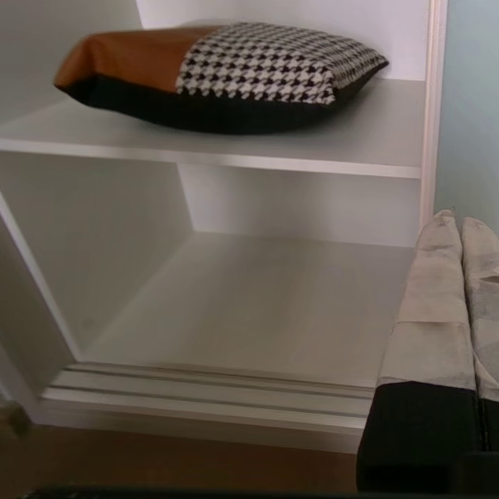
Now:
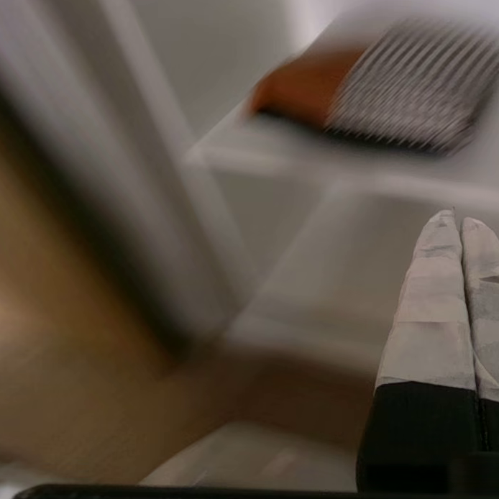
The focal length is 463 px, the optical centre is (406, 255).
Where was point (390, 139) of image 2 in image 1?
[248, 111]
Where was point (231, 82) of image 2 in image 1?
[53, 80]
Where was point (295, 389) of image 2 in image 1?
[136, 475]
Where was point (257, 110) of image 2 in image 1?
[73, 82]
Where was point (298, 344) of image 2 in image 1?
[141, 412]
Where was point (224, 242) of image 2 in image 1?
[36, 280]
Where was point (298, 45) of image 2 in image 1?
hidden
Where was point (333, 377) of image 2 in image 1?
[192, 451]
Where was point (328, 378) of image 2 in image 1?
[184, 453]
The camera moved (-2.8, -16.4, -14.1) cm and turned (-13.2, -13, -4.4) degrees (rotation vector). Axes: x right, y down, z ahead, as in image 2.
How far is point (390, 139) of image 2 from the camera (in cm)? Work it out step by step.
Match in image 1: (248, 111)
Lens distortion: small
With the camera's turn undone = (248, 111) rotated by (13.2, 13, 4.4) degrees = (365, -16)
Disparity in y = -16 - 139 = -155 px
Pixels from centre = -16 - 255 = -271 px
Depth = (focal length * move down - pixels from centre * move ahead) / disparity = (463 * (-16.4) - (-271) * (-14.1)) / (-155) = (-7593.2 - 3821.1) / (-155) = -11414.3 / (-155) = 73.6 cm
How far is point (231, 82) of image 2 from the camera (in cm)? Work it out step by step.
Match in image 1: (53, 80)
Lens distortion: small
With the camera's turn undone = (53, 80) rotated by (13.2, 13, 4.4) degrees = (184, -45)
Disparity in y = -45 - 82 = -127 px
Pixels from centre = -45 - 255 = -300 px
Depth = (focal length * move down - pixels from centre * move ahead) / disparity = (463 * (-16.4) - (-300) * (-14.1)) / (-127) = (-7593.2 - 4230) / (-127) = -11823.2 / (-127) = 93.1 cm
